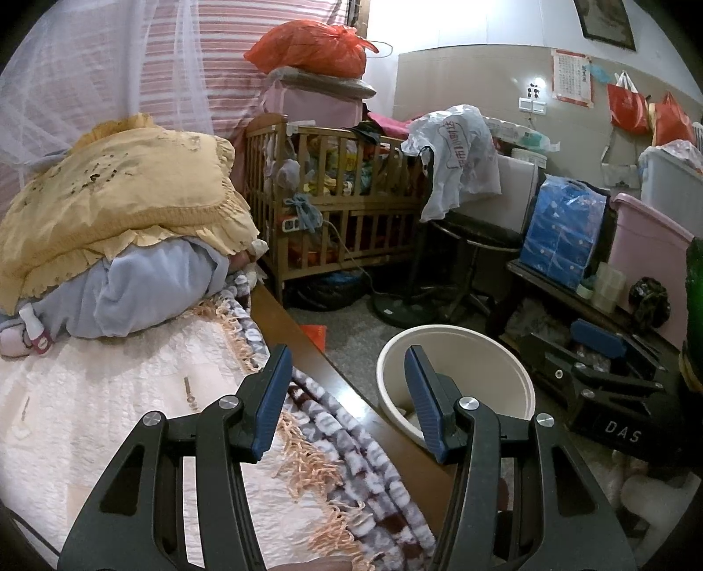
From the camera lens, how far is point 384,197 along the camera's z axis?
1.209 m

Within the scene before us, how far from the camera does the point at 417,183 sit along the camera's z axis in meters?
1.289

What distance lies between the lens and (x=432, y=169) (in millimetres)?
949

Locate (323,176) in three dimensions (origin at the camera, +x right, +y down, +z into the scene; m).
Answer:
(-0.099, -0.437, 1.009)

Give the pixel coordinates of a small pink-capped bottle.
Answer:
(37, 333)

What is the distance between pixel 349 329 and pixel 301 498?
3.321 ft

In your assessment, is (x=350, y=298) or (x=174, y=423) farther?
(x=350, y=298)

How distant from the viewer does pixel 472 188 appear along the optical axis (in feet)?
3.351

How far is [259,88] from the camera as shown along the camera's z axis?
1.214m

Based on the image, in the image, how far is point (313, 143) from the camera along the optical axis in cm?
92.5

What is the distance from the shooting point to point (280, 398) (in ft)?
0.325

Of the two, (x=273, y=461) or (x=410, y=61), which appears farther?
(x=410, y=61)

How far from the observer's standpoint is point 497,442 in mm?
61

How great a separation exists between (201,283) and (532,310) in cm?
110.6

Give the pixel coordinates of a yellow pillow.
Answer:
[118,193]

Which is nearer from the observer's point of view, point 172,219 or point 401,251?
point 172,219

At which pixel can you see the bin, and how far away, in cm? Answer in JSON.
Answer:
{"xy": [478, 346], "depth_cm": 46.3}

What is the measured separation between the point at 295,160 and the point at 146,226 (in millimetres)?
686

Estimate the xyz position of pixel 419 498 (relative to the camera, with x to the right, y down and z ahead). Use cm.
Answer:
(7.2, 21.3, 20.3)

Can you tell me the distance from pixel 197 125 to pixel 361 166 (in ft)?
2.271
